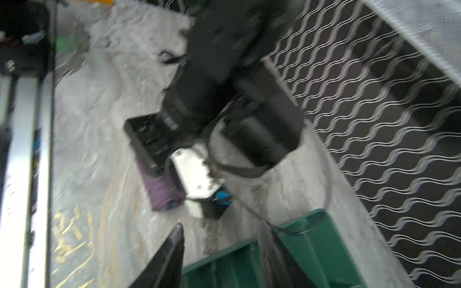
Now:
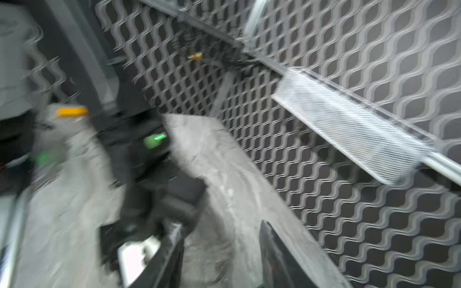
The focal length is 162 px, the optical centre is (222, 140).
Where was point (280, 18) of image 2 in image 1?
out of view
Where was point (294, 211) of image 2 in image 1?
[331, 154]
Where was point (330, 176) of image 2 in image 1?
[399, 120]
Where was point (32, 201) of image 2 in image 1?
[58, 88]
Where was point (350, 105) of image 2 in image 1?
out of view
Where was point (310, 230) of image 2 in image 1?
[345, 175]
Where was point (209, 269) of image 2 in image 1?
[246, 190]
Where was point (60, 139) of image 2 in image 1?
[79, 24]
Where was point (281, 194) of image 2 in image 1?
[320, 134]
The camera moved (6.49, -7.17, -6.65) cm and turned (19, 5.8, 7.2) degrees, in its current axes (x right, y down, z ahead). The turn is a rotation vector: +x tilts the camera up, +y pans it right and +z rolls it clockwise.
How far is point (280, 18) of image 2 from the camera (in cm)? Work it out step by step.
In image 1: out of view, so can't triangulate
Depth ≈ 70.2 cm
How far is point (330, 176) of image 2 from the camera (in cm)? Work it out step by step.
In image 1: (399, 120)
Lens distortion: small
With the camera's turn undone = (399, 120) rotated by (-19, -5.8, -7.2) degrees = (365, 154)
Disparity in x = 365 - 330 = 35 px
Pixels from centre = 365 - 222 = 143 px
Depth = (focal length · move right - pixels from centre · move ahead) / disparity = (162 · 6.49 - 143 · (-6.65)) / 35 = (1051.38 - (-950.95)) / 35 = 2002.33 / 35 = 57.2 cm
